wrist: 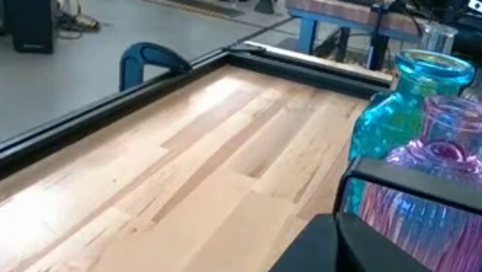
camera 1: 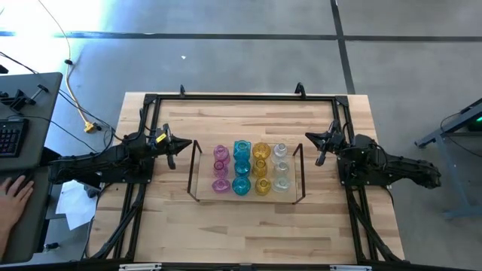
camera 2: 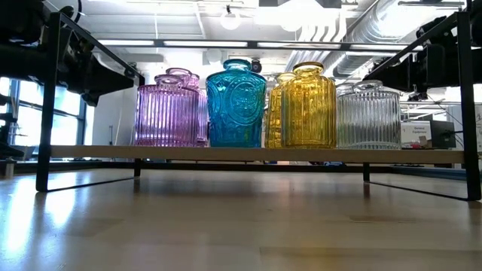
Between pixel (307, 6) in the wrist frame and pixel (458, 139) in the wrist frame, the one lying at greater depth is pixel (307, 6) in the wrist frame.
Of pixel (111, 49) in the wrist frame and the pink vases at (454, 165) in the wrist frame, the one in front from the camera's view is the pink vases at (454, 165) in the wrist frame.
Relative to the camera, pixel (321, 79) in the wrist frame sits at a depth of 76.6 centimeters.
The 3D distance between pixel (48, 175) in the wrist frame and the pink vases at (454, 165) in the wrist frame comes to 35.8 centimeters.
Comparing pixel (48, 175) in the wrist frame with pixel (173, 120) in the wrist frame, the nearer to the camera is pixel (48, 175) in the wrist frame.
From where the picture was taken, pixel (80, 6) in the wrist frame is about 479.1 centimeters away.
